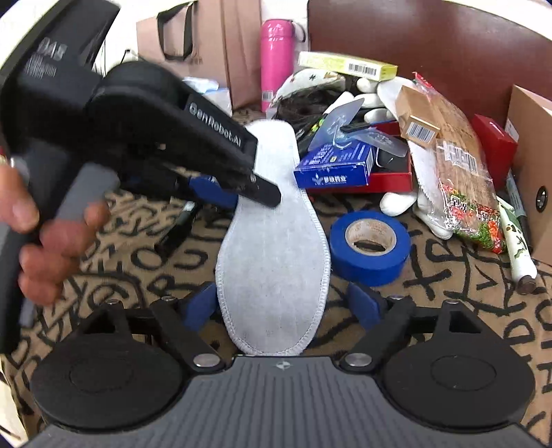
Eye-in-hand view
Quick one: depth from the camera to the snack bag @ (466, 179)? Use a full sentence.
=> The distance from the camera to the snack bag @ (466, 179) is 0.173 m.
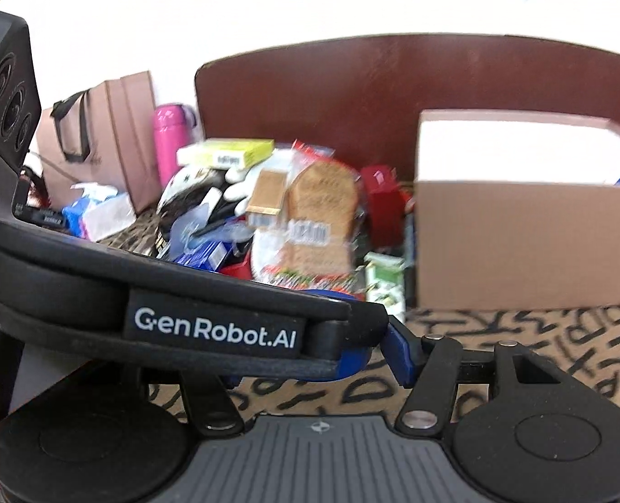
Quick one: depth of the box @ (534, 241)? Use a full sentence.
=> The distance from the camera to the box @ (534, 241) is 0.208 m.
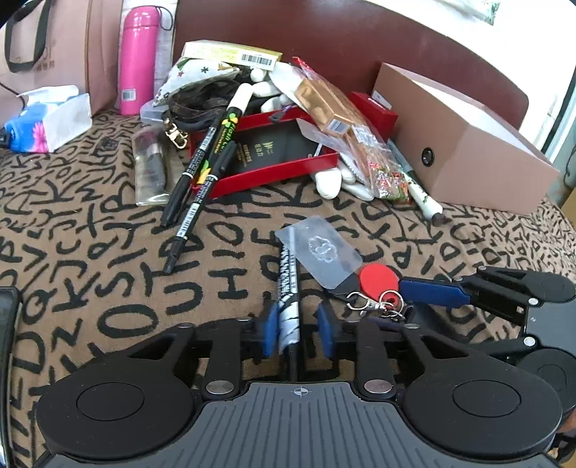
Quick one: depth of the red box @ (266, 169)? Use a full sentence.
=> The distance from the camera to the red box @ (266, 169) is 0.229 m.
